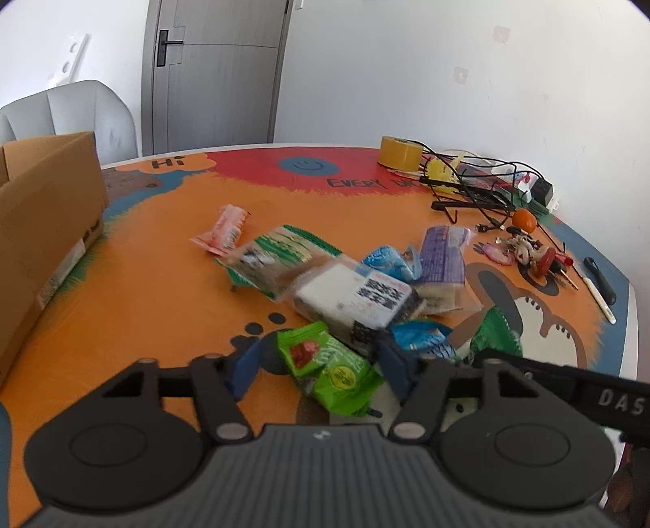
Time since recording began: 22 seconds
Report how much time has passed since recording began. 22 seconds have passed since recording began.
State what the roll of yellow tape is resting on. The colourful table.
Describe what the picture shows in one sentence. A black gripper faces a table with a colourful cartoon cover, where snack packets, a roll of yellow tape, cables and small items lie near a cardboard box, with a grey door behind.
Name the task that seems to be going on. Picking up snack packets from a table.
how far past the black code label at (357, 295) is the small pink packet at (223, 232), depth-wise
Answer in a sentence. The small pink packet at (223, 232) is 49 millimeters farther back.
